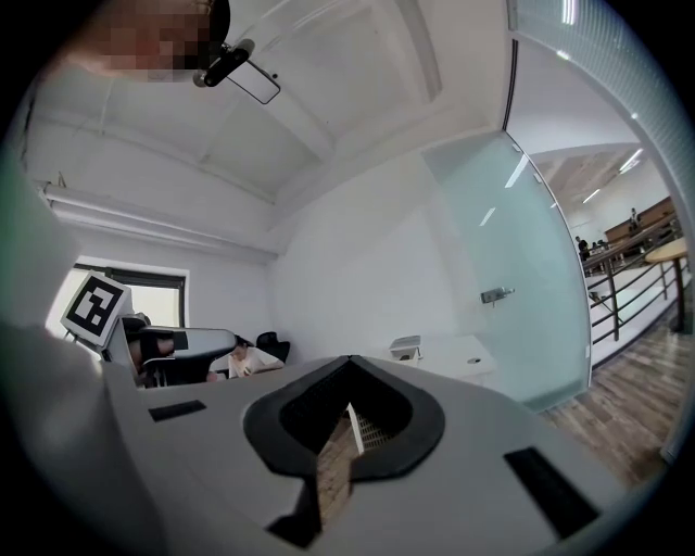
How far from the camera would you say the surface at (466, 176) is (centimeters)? 106.3
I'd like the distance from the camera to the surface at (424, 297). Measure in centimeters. 121.6
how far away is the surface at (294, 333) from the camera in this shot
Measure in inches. 72.7
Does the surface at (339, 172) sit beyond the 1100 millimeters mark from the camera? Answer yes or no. yes
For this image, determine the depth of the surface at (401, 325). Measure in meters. 1.281
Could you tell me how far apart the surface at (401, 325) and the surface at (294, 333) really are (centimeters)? 125.0
